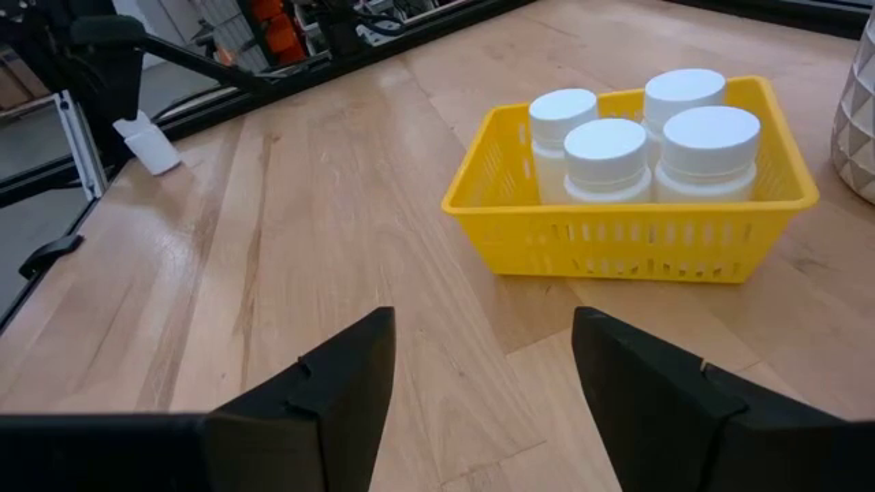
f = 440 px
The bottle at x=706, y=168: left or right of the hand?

right

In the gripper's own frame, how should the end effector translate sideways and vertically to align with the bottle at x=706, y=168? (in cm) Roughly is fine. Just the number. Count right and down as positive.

10, -2

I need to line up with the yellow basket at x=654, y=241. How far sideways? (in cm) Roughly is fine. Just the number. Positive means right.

9

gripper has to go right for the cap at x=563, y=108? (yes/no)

Yes.

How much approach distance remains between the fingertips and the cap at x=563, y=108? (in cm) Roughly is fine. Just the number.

15

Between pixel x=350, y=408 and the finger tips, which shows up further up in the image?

The finger tips.

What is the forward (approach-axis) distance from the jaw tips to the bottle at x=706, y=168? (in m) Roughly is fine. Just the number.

0.09

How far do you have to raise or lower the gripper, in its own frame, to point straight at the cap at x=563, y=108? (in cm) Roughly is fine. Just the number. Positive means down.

-4

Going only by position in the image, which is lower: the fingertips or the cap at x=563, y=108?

The fingertips.

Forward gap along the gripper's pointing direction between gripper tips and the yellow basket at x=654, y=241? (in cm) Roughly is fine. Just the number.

9

